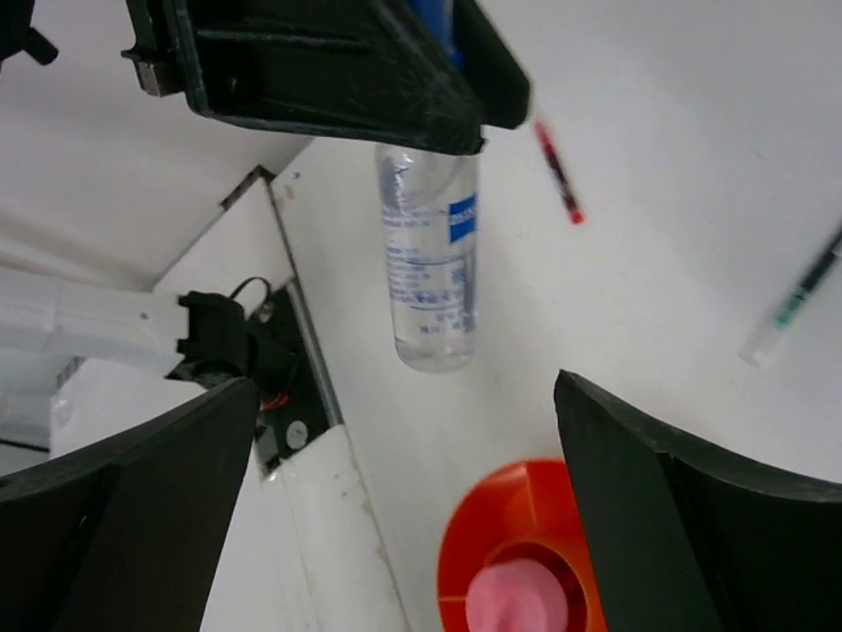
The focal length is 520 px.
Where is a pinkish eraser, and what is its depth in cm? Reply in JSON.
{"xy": [516, 595], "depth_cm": 23.9}
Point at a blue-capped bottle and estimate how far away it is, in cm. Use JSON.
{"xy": [428, 190], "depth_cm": 15.5}
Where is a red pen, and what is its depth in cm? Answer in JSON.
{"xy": [545, 138], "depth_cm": 47.9}
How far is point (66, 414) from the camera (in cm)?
89.3
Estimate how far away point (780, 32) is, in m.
0.384
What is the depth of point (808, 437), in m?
0.313
